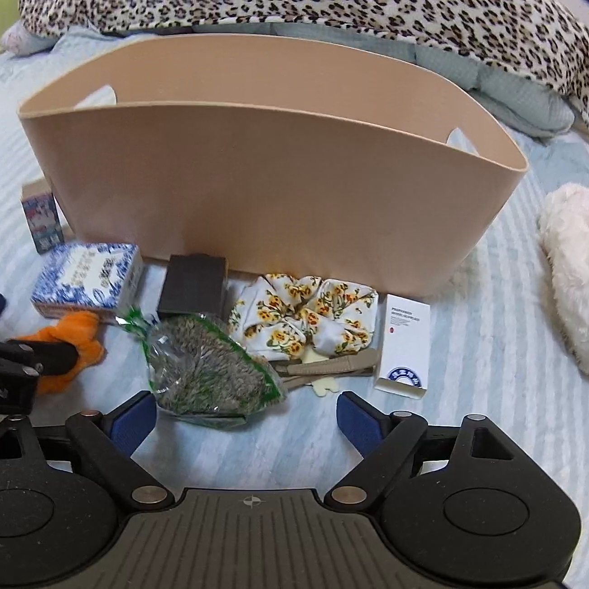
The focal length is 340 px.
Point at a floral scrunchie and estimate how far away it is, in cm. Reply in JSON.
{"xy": [303, 317], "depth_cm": 18.0}
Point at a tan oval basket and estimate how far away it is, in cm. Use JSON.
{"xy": [266, 181], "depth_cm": 14.1}
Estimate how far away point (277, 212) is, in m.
0.157
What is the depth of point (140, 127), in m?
0.123
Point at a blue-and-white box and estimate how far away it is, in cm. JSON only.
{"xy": [86, 281], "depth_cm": 17.9}
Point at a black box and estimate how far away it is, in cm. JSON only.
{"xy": [191, 287], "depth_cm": 17.4}
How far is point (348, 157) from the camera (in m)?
0.123
